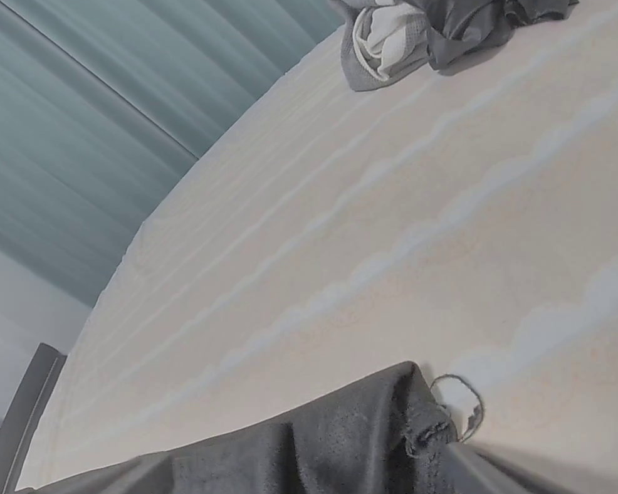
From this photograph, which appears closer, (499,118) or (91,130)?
(499,118)

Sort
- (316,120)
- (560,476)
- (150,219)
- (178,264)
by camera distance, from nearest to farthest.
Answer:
(560,476), (316,120), (178,264), (150,219)

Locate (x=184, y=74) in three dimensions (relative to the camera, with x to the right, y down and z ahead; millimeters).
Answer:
(-552, -794, 1345)

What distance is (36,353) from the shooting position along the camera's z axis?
5.508 ft

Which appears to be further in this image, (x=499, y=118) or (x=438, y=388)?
(x=499, y=118)

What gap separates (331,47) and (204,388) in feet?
2.676

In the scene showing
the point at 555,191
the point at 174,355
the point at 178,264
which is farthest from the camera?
the point at 178,264

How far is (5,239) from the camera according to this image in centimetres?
175.5

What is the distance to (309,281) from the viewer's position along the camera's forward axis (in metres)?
0.201

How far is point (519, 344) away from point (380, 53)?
308mm

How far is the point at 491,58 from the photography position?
21.7cm

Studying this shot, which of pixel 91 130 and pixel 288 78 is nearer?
pixel 288 78

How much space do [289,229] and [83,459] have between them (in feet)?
1.268

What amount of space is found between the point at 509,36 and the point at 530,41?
0.083 feet

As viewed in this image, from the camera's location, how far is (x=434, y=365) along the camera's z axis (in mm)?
111

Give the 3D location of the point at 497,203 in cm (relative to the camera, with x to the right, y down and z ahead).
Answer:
(8.6, -2.2, 13.7)

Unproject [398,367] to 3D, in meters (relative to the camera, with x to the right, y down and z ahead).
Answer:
(0.034, 0.044, 0.113)

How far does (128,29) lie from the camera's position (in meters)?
1.195

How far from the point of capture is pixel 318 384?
143 millimetres

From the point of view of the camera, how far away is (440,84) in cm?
24.5

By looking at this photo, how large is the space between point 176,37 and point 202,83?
236 millimetres

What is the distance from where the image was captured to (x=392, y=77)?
313 mm

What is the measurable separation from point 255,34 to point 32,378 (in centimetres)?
235.0
